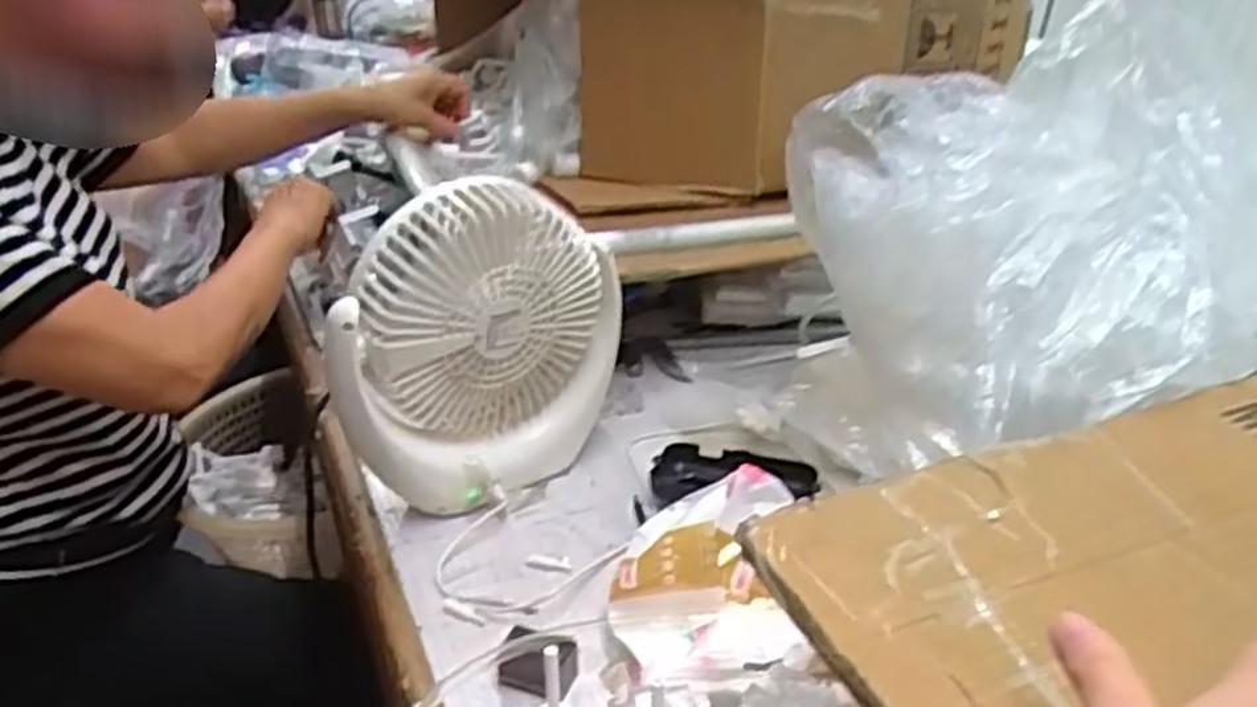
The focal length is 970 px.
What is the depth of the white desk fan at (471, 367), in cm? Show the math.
Opposite edges: (463, 177), (463, 513)
Physical size ≈ 22.5 cm
Apparent size = 513 − 177 = 336 px
Distance from the camera = focal length × physical size / apparent size = 970 × 22.5 / 336 = 65.0 cm
